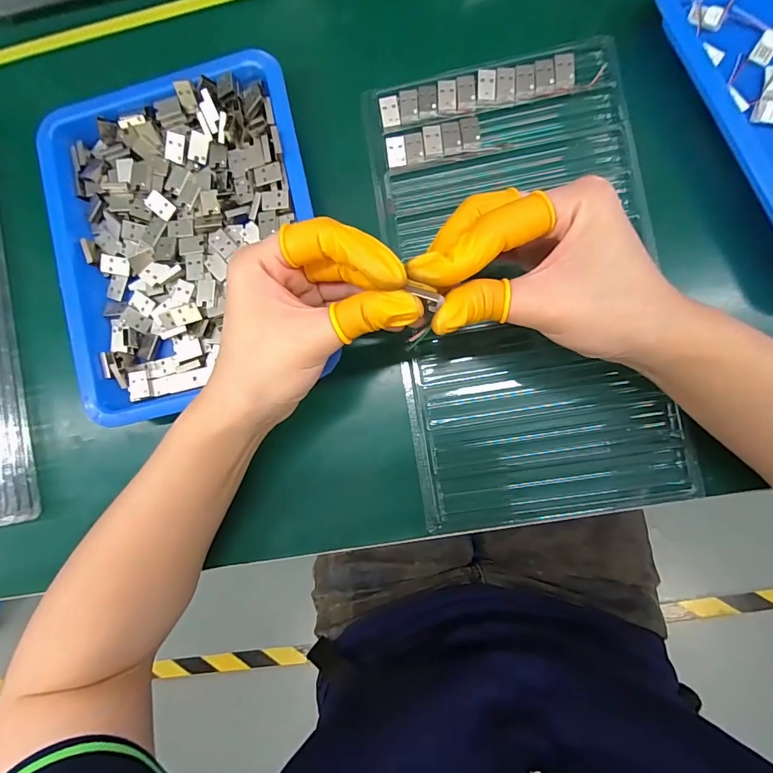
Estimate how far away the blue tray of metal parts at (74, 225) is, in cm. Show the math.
Edges: (118, 89), (182, 409)
Real size: about 22.0 cm
Apparent size = sqrt((182 - 118)^2 + (409 - 89)^2) = 326 px
Focal length: about 420 px
Distance from the camera = focal length * real size / apparent size = 420 * 22.0 / 326 = 28.3 cm
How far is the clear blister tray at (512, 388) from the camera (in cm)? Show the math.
Edges: (481, 65), (569, 518)
Real size: about 29.2 cm
Apparent size = sqrt((569 - 481)^2 + (518 - 65)^2) = 461 px
Distance from the camera = focal length * real size / apparent size = 420 * 29.2 / 461 = 26.6 cm
